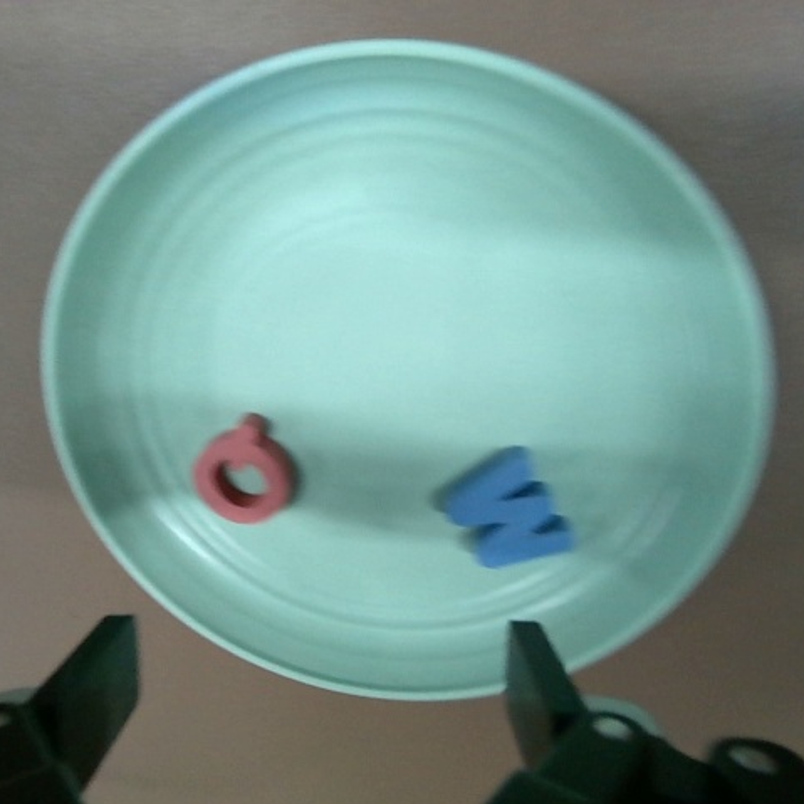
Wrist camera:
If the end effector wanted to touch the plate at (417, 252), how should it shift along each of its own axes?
Right: 2.5 centimetres, then up: 10.4 centimetres, then forward: 2.8 centimetres

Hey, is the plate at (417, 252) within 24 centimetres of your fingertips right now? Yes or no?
Yes

